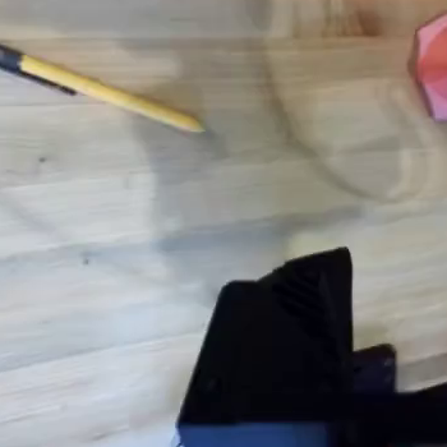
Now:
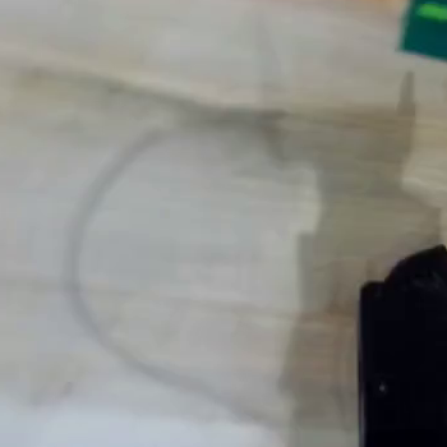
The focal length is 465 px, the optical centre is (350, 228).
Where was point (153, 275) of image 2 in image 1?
[95, 22]
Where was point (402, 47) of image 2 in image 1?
out of view
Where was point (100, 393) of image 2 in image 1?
[82, 165]
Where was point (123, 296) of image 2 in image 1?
[68, 53]
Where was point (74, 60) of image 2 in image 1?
out of view
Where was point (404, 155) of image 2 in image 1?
out of view
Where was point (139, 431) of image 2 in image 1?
[136, 195]
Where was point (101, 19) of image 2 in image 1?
out of view
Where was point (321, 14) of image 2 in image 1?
out of view
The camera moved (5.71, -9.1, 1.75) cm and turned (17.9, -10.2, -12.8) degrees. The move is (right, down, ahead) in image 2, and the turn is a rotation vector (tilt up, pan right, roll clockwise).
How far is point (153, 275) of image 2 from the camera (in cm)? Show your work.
Same point in image 1: (95, 22)
Lens distortion: small
Without the rotation = (95, 22) rotated by (-17.9, 10.2, 12.8) degrees = (239, 152)
Shift in y = 152 − 275 = -123 px
Pixels from centre = 152 − 228 = -76 px
Depth = (focal length × move down − pixels from centre × move ahead) / shift = (465 × (-9.1) − (-76) × 1.75) / (-123) = (-4231.5 − (-133)) / (-123) = -4098.5 / (-123) = 33.3 cm
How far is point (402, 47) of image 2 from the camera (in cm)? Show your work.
Same point in image 1: out of view, so can't triangulate
Depth ≈ 34.5 cm
